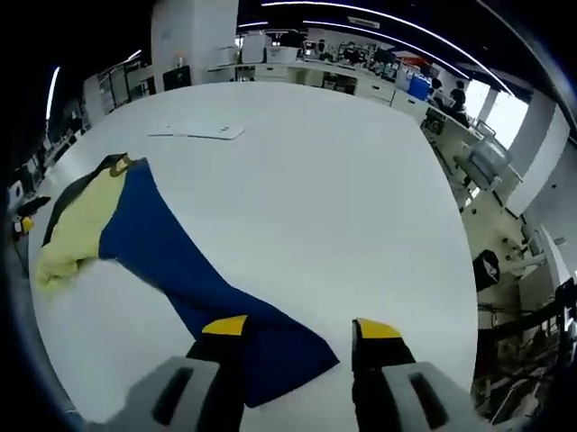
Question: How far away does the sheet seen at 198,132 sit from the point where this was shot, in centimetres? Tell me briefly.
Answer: Depth: 33 cm.

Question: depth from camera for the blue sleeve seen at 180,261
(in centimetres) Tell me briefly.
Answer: It's about 16 cm away.

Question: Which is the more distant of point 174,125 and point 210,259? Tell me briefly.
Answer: Looks like point 174,125.

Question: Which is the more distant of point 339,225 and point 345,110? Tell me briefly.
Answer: Point 345,110 is farther.

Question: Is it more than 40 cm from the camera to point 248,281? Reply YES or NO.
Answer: NO

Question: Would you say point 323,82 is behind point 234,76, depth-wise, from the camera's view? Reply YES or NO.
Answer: YES

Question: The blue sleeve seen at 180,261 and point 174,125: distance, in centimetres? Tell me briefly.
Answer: I'd say 42 cm.

